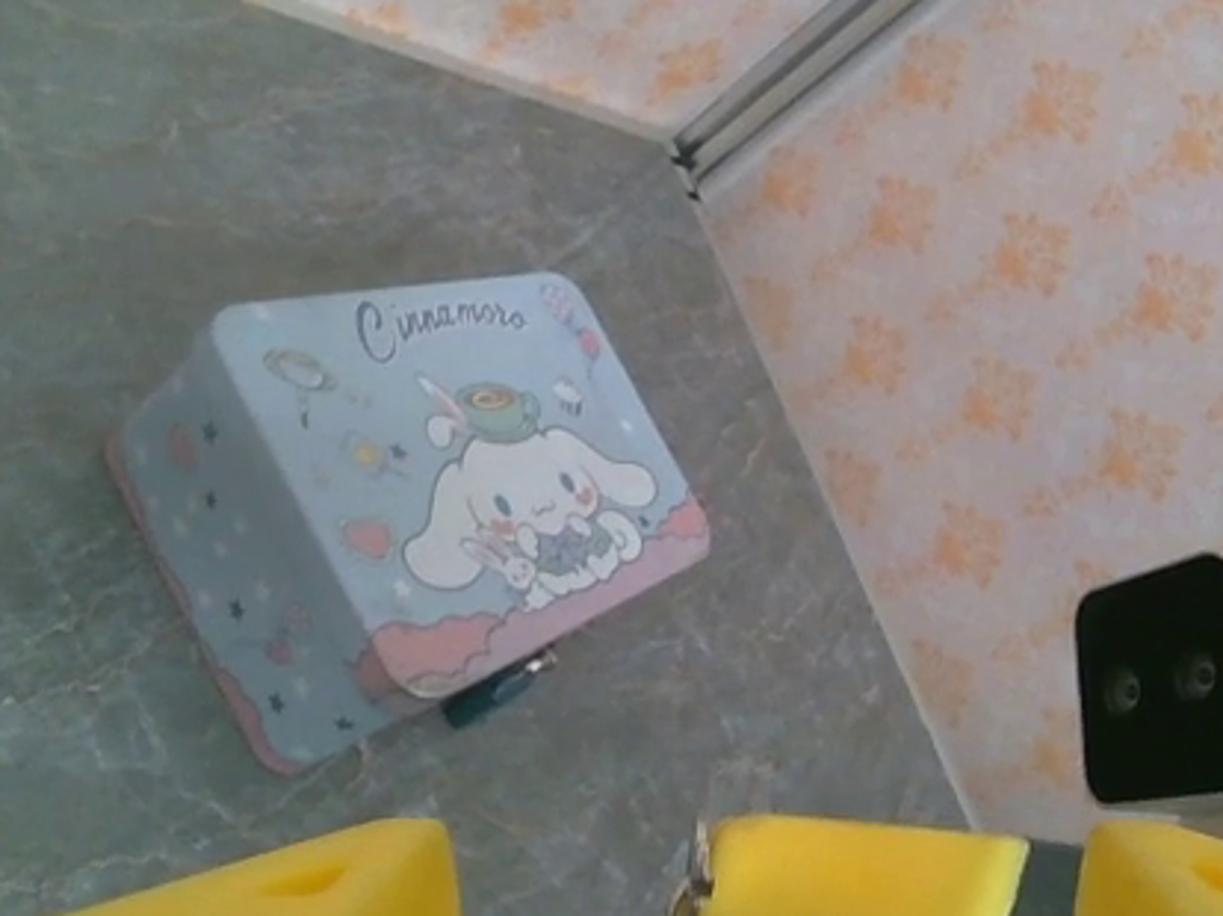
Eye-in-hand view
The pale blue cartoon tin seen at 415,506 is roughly 183 millimeters across.
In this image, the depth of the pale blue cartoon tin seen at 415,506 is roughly 351 millimeters.
